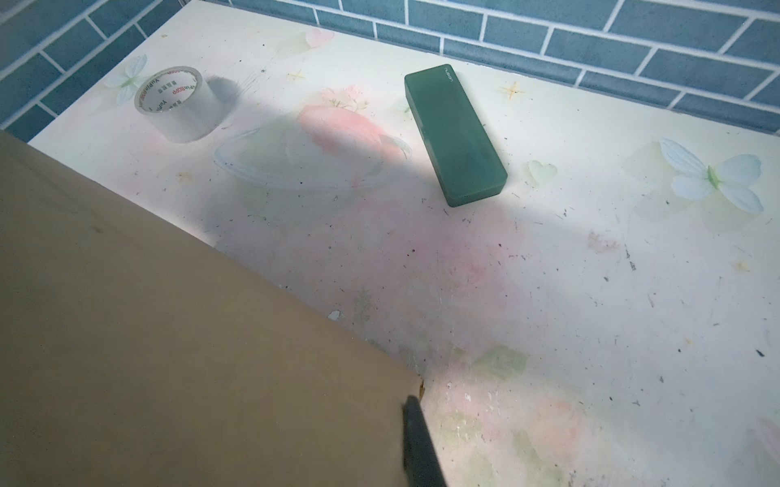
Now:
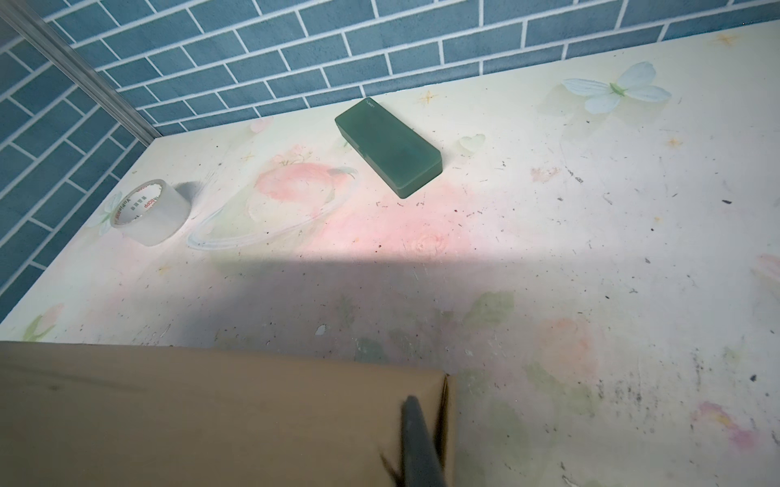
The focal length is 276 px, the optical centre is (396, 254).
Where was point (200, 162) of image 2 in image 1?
[240, 58]
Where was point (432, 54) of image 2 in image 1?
[535, 39]
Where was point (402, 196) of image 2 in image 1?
[451, 204]
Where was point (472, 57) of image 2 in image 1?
[577, 61]
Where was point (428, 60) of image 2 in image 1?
[528, 43]
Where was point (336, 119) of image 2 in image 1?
[406, 78]
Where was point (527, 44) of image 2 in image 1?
[642, 73]
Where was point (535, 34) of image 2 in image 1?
[657, 66]
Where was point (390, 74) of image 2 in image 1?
[480, 40]
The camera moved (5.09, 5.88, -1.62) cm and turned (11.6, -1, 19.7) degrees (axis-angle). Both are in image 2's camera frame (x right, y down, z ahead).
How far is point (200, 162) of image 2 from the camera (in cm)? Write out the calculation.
Same point in image 1: (240, 58)
Lens distortion: small, but non-square pixels can throw off triangulation
Estimated depth ~ 53.2 cm
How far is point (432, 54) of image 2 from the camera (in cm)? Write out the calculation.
Same point in image 1: (535, 39)
Lens distortion: small, but non-square pixels can throw off triangulation
Estimated depth ~ 46.2 cm
